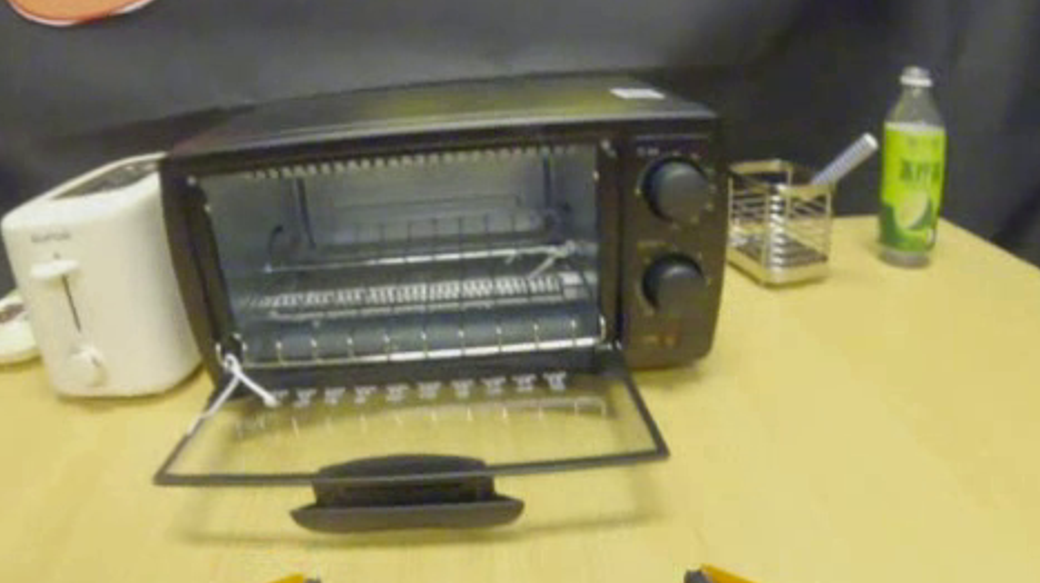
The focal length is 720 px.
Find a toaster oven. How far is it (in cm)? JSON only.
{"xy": [439, 236], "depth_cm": 60.3}
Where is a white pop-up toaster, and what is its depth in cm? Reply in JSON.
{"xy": [83, 236], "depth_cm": 41.1}
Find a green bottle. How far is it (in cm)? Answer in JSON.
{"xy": [914, 143], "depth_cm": 56.2}
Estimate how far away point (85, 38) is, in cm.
66.8
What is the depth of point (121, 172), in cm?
53.2
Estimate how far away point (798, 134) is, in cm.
83.5
